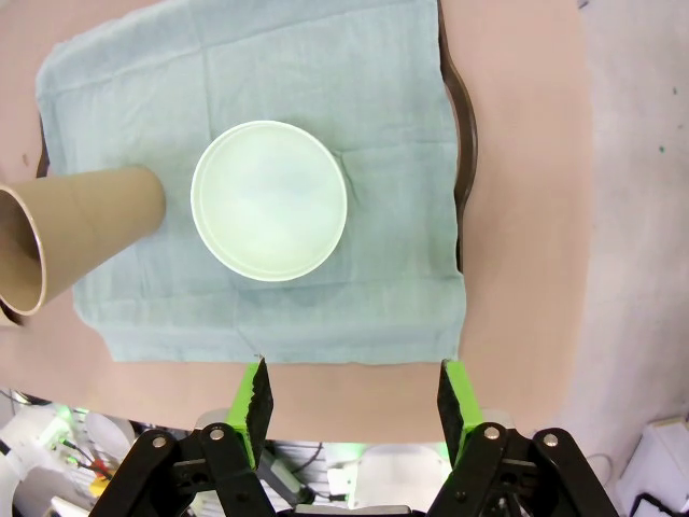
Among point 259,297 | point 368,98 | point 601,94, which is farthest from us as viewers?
point 601,94

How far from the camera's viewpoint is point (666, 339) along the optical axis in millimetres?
1044

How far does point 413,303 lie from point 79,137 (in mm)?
393

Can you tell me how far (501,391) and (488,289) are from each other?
10.7 centimetres

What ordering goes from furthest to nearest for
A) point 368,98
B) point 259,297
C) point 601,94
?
point 601,94 > point 259,297 > point 368,98

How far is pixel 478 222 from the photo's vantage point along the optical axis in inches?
11.52

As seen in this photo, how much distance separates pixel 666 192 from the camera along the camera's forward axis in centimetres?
88.3

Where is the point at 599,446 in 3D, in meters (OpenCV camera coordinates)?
(1.127, 0.753, 1.290)

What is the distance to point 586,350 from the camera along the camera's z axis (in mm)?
1152

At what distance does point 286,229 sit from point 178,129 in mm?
140

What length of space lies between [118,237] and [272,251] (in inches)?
4.90

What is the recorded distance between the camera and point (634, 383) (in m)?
1.15

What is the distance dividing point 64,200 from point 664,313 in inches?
61.93

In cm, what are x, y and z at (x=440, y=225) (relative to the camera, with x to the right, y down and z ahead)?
(8.2, -3.5, 29.6)

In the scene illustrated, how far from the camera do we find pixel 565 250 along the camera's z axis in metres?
0.28

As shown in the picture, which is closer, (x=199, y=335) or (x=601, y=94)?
(x=199, y=335)

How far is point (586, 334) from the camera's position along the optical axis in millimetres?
1135

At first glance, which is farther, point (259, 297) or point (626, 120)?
point (626, 120)

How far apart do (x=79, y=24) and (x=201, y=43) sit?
19.0 cm

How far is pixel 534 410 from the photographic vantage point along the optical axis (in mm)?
335

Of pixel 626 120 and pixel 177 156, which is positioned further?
pixel 626 120

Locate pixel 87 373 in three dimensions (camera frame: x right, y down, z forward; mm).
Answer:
(-363, 151, 482)

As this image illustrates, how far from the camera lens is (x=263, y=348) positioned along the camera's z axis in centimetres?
37.6
